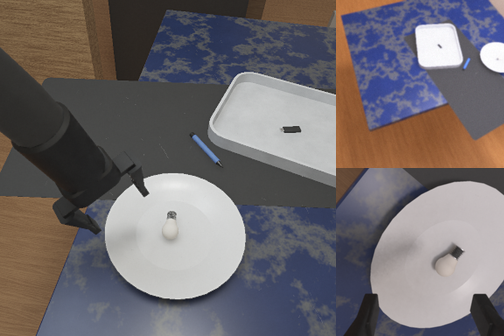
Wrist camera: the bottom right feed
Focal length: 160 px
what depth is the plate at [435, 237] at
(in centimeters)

19.3 centimeters

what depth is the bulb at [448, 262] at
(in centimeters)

19.2 centimeters

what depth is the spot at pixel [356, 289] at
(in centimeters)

18.9 centimeters

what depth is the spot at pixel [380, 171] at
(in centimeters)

14.6 centimeters

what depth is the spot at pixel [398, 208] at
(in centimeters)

16.6 centimeters

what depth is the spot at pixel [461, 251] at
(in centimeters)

19.4 centimeters

